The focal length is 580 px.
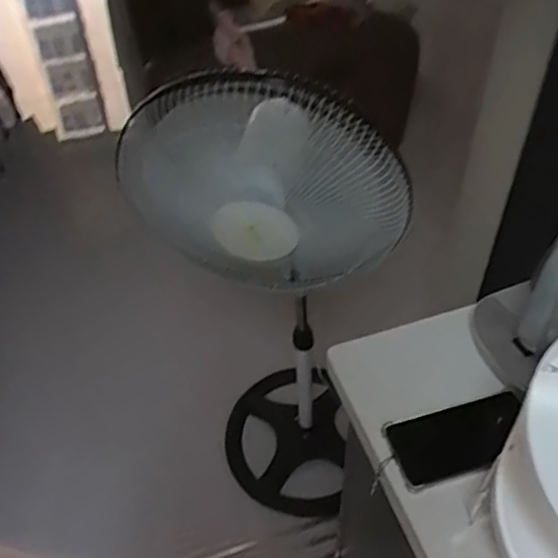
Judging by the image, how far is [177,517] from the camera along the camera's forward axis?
1.004m

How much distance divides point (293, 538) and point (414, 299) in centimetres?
64.5

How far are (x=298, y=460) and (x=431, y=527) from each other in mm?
923

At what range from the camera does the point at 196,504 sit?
1005 mm

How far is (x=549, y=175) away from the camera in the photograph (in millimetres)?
780

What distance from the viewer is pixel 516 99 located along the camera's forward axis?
911 mm

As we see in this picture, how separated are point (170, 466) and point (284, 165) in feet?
1.806

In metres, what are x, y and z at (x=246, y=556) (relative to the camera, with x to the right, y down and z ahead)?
(-0.077, 0.652, 1.353)

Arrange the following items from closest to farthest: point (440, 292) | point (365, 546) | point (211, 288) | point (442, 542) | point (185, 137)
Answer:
point (442, 542)
point (185, 137)
point (211, 288)
point (365, 546)
point (440, 292)

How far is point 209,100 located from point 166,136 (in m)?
0.071

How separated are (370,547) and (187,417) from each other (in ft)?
1.923

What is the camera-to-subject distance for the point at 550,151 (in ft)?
2.493

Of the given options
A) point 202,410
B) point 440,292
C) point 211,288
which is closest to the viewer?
point 211,288

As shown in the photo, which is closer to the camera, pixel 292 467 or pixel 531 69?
pixel 531 69

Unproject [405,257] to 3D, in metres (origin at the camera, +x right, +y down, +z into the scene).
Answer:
(0.302, -0.052, 1.369)

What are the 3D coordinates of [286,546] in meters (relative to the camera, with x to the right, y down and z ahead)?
(0.018, 0.634, 1.364)

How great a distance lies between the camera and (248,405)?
1598 millimetres

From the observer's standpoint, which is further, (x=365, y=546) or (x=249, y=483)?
(x=249, y=483)

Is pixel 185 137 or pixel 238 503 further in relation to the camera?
pixel 238 503

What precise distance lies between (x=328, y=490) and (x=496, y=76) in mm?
1011

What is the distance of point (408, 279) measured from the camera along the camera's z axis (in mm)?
1401

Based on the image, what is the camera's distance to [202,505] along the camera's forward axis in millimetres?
1007

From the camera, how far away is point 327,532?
1364 millimetres
